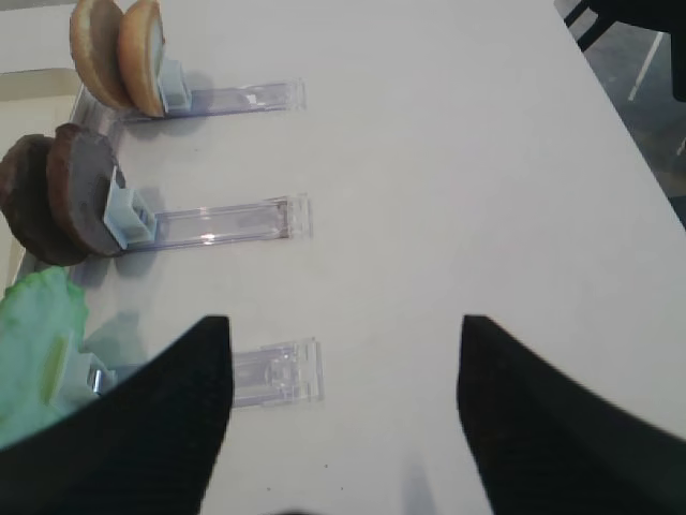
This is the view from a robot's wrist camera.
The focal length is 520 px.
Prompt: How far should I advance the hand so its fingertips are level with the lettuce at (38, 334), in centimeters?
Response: 13.9 centimeters

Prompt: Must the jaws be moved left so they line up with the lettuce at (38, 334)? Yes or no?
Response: Yes

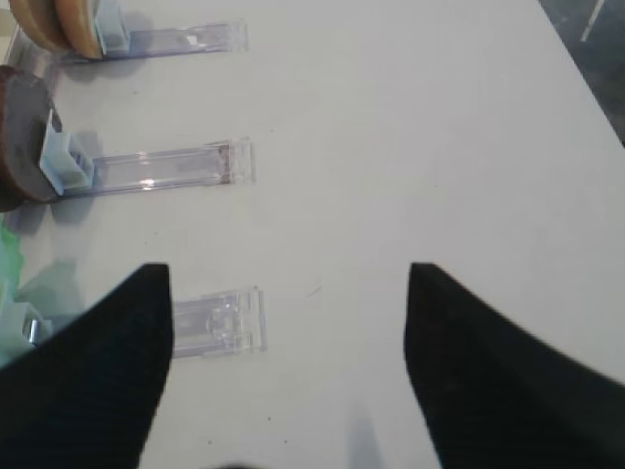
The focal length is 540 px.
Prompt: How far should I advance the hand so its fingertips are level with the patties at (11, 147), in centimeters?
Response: 20.9 centimeters

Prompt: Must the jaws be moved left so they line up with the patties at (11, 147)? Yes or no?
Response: Yes

